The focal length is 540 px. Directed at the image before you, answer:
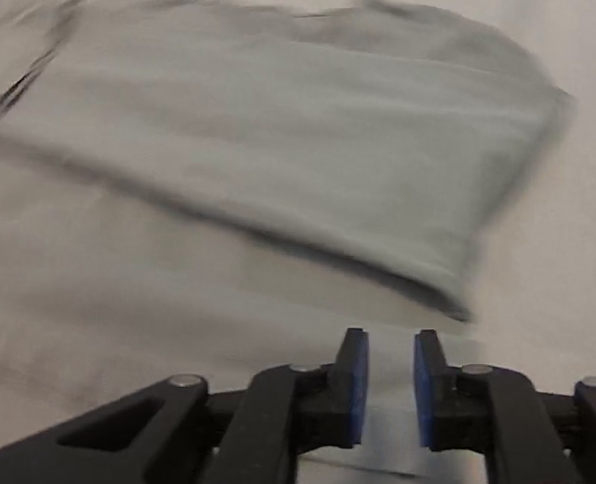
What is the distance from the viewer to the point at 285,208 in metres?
0.272

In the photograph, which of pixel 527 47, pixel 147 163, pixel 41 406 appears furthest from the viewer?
pixel 527 47

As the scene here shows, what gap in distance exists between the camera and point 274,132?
300mm

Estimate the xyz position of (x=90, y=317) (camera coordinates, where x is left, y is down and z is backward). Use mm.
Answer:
(99, 36, -250)

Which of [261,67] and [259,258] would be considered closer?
[259,258]

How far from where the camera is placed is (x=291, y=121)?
30.4 centimetres

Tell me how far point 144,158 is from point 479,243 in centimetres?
18.2

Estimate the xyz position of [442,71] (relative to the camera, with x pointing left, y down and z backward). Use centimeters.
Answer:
(-8.5, -10.3, -31.4)

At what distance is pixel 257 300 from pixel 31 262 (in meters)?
0.124

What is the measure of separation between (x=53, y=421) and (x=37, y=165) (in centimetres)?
14.8

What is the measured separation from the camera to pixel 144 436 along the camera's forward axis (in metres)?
0.074

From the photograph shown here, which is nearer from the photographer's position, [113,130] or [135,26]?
[113,130]

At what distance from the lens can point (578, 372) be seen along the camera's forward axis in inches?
8.78

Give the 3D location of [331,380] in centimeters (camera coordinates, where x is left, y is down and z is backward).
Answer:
(-0.6, 2.6, -10.2)

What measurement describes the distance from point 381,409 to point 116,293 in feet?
0.439

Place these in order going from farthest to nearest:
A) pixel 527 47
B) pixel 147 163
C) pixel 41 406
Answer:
pixel 527 47 → pixel 147 163 → pixel 41 406

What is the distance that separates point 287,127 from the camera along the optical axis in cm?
30.2

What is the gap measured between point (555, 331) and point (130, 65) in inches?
11.62

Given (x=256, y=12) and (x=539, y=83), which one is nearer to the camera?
(x=539, y=83)

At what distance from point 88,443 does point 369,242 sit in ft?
0.637

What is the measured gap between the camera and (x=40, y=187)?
29.0 centimetres

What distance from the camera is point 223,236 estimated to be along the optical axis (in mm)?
268

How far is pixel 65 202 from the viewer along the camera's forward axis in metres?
0.283
